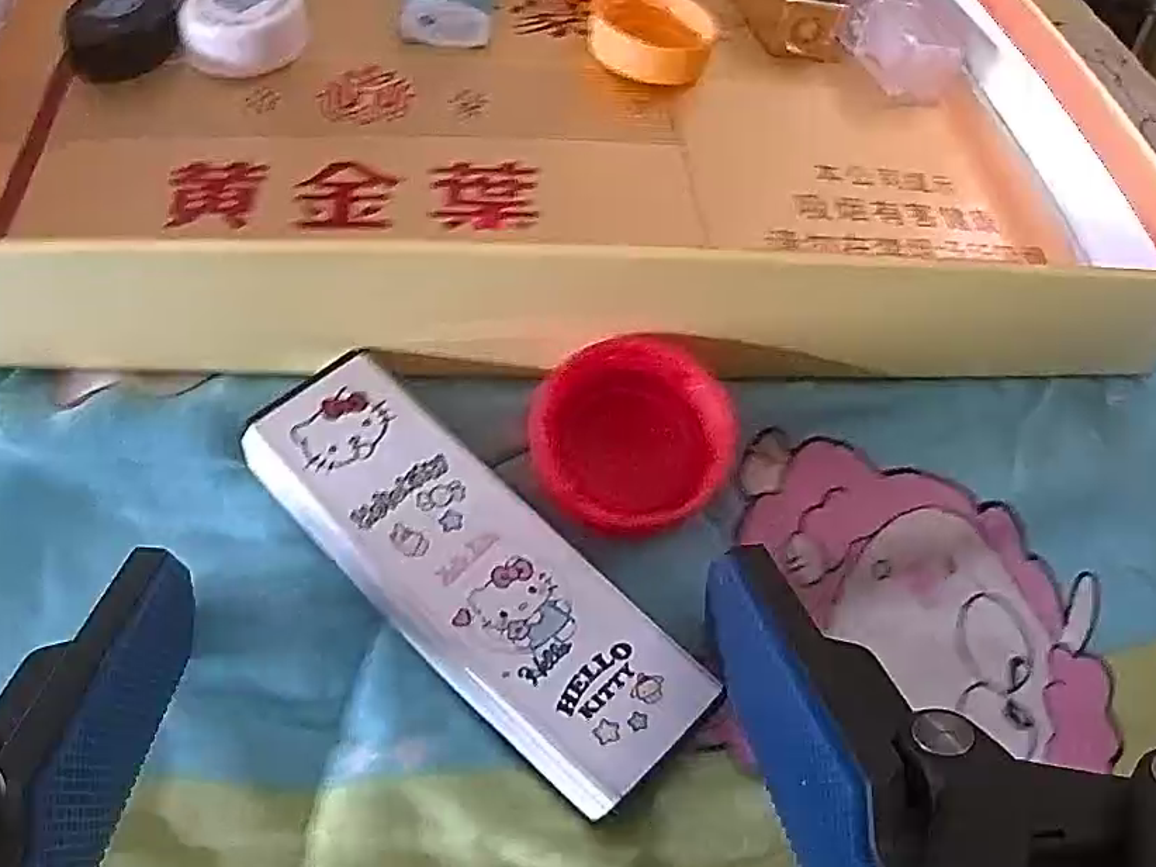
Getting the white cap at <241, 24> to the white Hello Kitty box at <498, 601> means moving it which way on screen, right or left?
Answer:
right
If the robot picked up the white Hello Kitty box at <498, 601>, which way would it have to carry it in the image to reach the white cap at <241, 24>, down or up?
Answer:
up
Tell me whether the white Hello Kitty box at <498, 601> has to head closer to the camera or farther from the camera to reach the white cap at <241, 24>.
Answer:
farther
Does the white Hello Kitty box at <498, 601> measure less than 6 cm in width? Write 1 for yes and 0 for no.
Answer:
1
